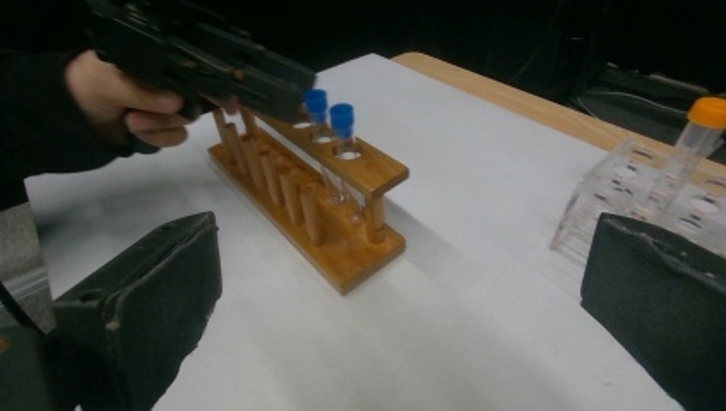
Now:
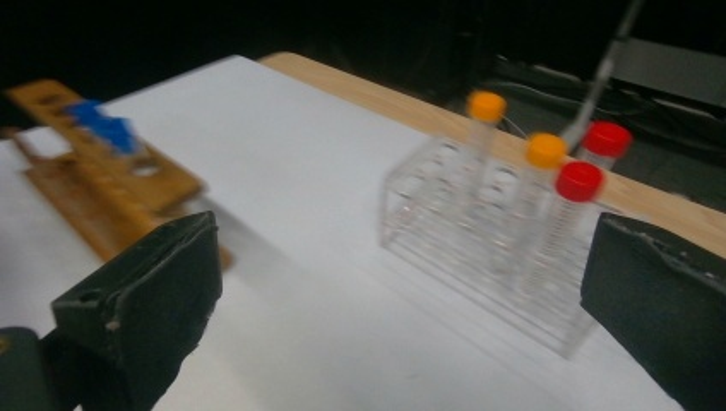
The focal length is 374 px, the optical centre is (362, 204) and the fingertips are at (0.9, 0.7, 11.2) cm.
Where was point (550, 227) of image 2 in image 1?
out of view
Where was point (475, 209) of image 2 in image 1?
[686, 219]
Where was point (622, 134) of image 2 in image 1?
out of view
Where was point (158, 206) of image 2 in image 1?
[370, 188]
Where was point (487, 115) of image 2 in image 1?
[715, 121]
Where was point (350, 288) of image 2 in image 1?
[524, 286]
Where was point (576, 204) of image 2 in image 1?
out of view
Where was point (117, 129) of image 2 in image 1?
[341, 113]
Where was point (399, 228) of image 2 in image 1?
[569, 232]
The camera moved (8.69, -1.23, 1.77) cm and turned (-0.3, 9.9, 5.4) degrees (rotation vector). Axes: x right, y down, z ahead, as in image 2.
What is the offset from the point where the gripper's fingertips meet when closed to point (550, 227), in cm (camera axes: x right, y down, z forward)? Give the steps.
In image 1: out of view, so can't triangulate
Estimated depth: about 20.6 cm
Right of the camera = (x - centre x) * depth / focal length = (550 - 362) * 20.6 / 374 = 10.4 cm
Down from the camera = (y - centre y) * depth / focal length = (227 - 204) * 20.6 / 374 = 1.3 cm
From the fingertips = (right, down, depth) - fingertips = (10.4, 1.3, 20.6) - (0.9, 0.7, 11.2) = (9.5, 0.6, 9.4) cm
Is that point where the fingertips would close? no
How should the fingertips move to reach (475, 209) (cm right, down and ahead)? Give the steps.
In image 1: (686, 219)
Lens distortion: small
Without the rotation = (686, 219) rotated by (0.3, -9.9, -5.4) degrees = (587, 191)
Disparity in x = 587 - 475 = 112 px
Pixels from centre = 587 - 362 = 225 px
Depth = (focal length * move right - pixels from centre * move ahead) / disparity = (374 * 8.69 - 225 * 1.77) / 112 = (3250.06 - 398.25) / 112 = 2851.81 / 112 = 25.5 cm
Right of the camera = (x - centre x) * depth / focal length = (475 - 362) * 25.5 / 374 = 7.7 cm
Down from the camera = (y - centre y) * depth / focal length = (209 - 204) * 25.5 / 374 = 0.3 cm
From the fingertips = (right, down, depth) - fingertips = (7.7, 0.3, 25.5) - (0.9, 0.7, 11.2) = (6.8, -0.4, 14.3) cm
Is that point where the fingertips would close? no
